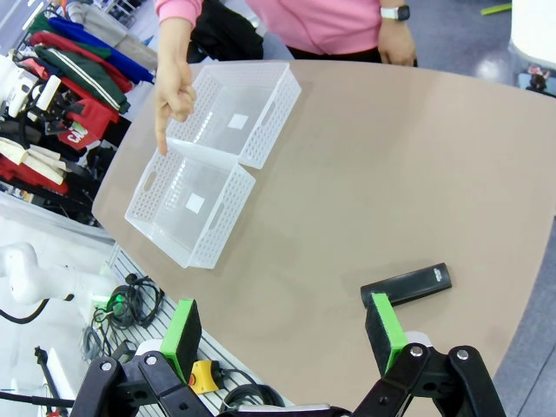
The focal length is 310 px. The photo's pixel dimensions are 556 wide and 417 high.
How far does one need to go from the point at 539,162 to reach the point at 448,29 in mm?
1670

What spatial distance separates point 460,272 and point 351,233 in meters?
0.172

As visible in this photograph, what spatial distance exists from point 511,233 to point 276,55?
228.8 centimetres

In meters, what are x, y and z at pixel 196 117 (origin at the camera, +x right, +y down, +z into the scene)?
(-0.205, -0.245, 0.752)

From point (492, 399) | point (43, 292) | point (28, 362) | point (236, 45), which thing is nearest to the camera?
point (492, 399)

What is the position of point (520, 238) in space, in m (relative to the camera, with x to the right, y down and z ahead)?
(0.319, 0.031, 0.327)

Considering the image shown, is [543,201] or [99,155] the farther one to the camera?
[99,155]

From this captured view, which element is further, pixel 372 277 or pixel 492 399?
pixel 372 277

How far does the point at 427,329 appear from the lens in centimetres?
36.2

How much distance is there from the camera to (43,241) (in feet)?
5.237

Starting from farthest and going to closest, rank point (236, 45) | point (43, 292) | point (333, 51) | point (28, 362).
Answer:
point (236, 45) → point (28, 362) → point (43, 292) → point (333, 51)

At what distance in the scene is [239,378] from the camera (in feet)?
2.114

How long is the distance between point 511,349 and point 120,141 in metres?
2.465

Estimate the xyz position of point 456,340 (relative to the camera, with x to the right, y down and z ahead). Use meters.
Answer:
(0.228, 0.161, 0.337)

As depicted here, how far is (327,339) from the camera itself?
1.419ft

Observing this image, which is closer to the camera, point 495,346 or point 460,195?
point 495,346

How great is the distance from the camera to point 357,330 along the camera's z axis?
1.357 ft

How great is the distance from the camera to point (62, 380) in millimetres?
871

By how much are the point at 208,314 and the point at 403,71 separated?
57.6 centimetres

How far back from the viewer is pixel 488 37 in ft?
4.275

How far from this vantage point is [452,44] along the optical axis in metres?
1.429

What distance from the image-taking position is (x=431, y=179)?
16.61 inches

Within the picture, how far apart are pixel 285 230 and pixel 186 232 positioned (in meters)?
0.251
